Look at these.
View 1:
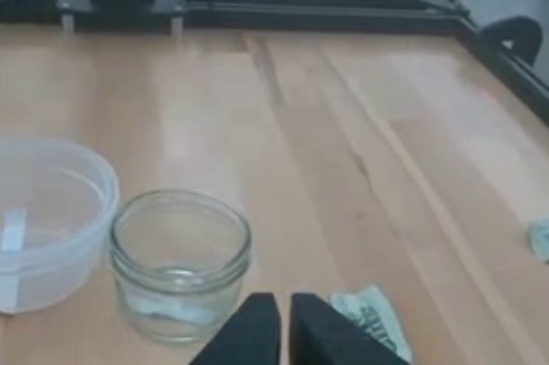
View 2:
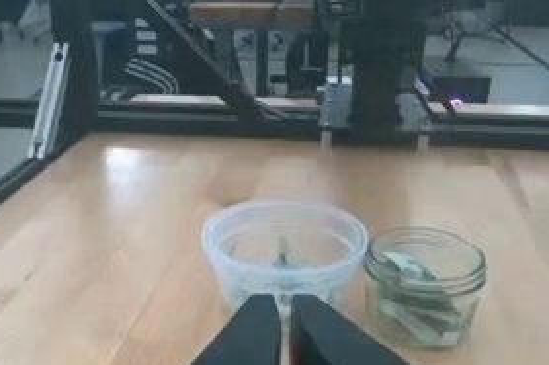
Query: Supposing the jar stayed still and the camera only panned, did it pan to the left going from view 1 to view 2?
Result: yes
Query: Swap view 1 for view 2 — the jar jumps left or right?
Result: right
